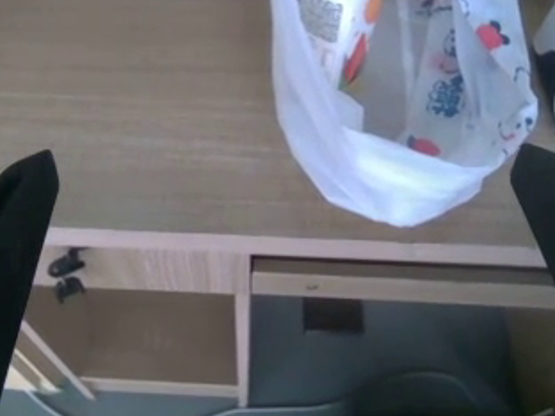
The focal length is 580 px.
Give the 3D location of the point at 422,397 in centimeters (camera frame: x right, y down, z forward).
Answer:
(25.1, 33.5, 108.5)

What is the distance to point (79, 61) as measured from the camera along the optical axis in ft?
1.68

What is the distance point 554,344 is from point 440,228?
2.183ft

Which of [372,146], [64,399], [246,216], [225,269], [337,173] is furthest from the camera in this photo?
[64,399]

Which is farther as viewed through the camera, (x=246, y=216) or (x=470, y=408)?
(x=470, y=408)

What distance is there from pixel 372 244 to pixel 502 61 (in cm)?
17.0

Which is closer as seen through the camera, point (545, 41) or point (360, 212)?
point (360, 212)

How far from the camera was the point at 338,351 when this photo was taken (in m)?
1.11

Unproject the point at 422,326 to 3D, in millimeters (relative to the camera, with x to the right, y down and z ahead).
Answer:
(266, 222, 1150)

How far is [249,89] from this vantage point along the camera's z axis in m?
0.51

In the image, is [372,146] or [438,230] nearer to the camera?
[372,146]

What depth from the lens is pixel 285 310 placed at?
1.15m

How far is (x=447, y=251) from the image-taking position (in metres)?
0.44

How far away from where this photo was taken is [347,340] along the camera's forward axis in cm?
112.5

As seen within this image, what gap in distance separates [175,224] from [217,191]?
0.141 feet

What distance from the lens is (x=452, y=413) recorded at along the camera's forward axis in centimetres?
107.8

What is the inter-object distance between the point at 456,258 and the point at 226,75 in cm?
24.1

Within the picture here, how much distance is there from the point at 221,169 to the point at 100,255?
127 mm

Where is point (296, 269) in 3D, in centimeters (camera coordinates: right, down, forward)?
(1.3, 5.3, 52.0)

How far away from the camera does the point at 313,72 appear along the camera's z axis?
0.38m

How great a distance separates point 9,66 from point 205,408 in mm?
730

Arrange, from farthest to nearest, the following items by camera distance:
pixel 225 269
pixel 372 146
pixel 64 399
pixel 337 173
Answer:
pixel 64 399
pixel 225 269
pixel 337 173
pixel 372 146

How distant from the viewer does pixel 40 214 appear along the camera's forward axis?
11.5 centimetres
